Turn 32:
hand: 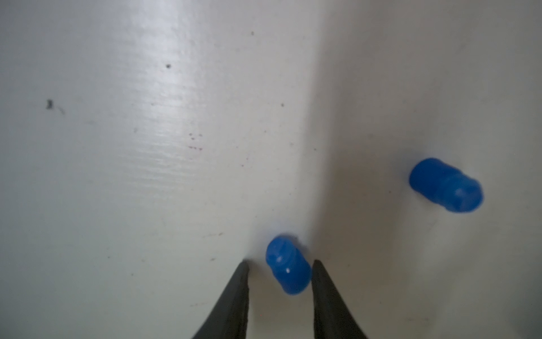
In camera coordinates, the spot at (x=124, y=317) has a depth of 10 centimeters.
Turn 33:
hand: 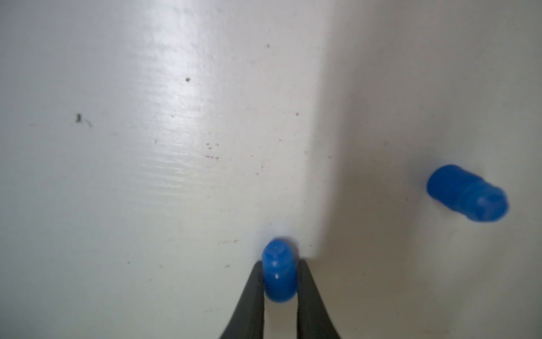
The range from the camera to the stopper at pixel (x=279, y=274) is 8 centimeters.
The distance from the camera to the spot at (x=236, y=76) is 7 centimeters.
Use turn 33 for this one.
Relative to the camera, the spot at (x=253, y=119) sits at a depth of 7 centimeters.
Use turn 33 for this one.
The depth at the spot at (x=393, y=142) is 8 centimeters.
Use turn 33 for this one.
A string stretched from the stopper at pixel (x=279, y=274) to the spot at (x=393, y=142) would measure 7 centimeters.
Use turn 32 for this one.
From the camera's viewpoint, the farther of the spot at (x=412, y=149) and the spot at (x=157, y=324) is the spot at (x=157, y=324).
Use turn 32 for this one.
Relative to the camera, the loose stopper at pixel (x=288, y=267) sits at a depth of 8 centimeters.
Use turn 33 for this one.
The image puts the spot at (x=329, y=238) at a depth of 9 centimeters.
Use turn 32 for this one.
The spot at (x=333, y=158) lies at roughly 8 centimeters from the camera.
